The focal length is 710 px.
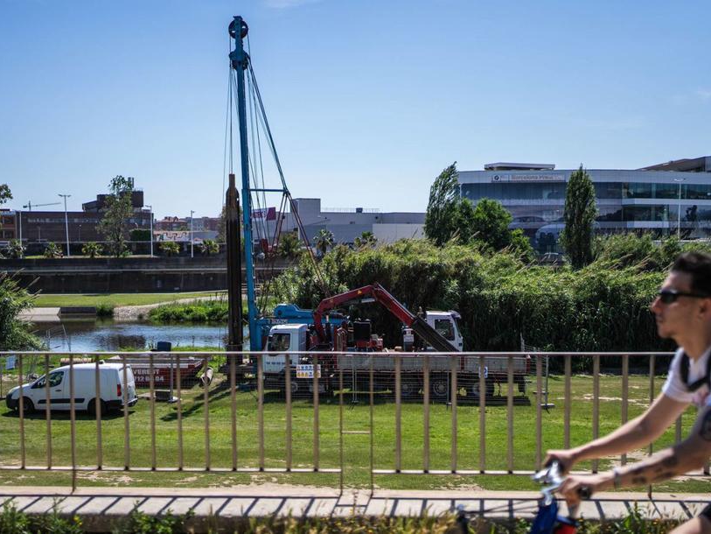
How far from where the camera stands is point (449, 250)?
27.3m

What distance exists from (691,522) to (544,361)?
17782mm

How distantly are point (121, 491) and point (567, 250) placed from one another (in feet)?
145

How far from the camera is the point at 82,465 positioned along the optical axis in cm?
736

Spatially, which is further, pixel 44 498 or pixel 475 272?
pixel 475 272

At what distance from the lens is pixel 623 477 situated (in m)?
2.55

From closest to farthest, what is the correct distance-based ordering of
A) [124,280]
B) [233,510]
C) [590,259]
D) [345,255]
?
[233,510]
[345,255]
[590,259]
[124,280]

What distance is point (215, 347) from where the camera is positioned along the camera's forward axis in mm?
31078

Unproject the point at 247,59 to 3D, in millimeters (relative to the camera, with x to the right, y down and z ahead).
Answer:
(-3533, -6723, 23049)

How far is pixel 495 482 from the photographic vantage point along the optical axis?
21.0 ft

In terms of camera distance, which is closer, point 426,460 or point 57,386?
point 426,460

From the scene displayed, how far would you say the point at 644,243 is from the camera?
3777cm

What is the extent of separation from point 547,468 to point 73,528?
3181mm

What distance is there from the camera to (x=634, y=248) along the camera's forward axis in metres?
37.2

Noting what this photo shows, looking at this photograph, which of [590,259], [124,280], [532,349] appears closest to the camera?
[532,349]

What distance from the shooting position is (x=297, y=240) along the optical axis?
7477 cm

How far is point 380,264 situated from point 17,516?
74.4 ft

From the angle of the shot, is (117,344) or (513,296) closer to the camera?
(513,296)

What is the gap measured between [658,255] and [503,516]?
3464cm

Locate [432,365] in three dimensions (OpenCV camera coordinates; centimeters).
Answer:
(149, 191, 1401)

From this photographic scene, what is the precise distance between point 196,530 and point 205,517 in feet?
0.33

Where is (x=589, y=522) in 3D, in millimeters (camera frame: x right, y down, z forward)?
(1470, 1605, 4592)

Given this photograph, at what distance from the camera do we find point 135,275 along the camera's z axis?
223ft
